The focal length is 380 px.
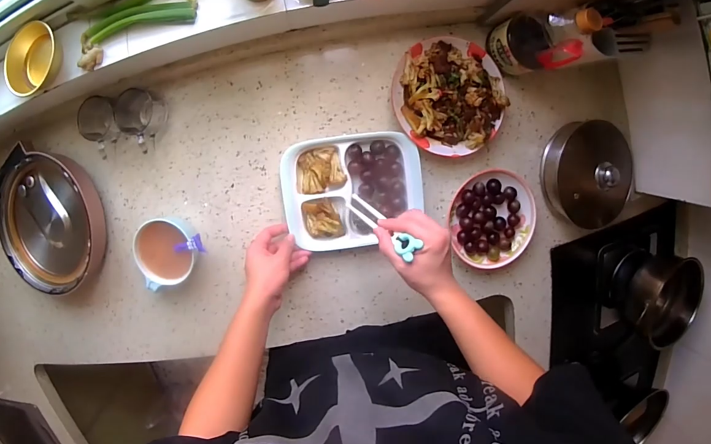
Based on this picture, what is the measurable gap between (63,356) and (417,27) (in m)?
1.035

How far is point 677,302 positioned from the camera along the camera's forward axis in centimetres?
66.4

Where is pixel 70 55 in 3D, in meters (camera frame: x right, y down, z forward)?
(-0.440, -0.243, 0.417)

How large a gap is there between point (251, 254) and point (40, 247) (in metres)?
0.477

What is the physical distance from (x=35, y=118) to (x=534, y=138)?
0.967 metres

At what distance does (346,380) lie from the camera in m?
0.429

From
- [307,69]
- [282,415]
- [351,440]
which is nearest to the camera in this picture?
[351,440]

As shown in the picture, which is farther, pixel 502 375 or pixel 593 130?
pixel 593 130

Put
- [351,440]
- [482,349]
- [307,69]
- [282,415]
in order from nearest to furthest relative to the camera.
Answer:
1. [351,440]
2. [282,415]
3. [482,349]
4. [307,69]

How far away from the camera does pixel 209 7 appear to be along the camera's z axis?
435mm

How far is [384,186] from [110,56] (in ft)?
1.612

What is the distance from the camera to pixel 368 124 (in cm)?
63.3

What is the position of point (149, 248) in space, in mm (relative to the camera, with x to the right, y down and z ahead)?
(-355, 52, 589)

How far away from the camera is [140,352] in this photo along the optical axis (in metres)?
0.676

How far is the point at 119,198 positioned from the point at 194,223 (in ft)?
0.536

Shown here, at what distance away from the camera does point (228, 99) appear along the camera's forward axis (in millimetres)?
600

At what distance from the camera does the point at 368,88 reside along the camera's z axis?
61.6 centimetres

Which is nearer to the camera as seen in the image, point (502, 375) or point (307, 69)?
point (502, 375)

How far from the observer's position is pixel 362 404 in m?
0.370

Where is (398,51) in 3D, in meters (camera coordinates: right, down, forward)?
(0.076, -0.295, 0.611)

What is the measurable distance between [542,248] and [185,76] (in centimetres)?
76.0

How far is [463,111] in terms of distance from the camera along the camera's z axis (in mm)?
599

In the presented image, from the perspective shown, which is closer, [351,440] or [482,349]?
[351,440]
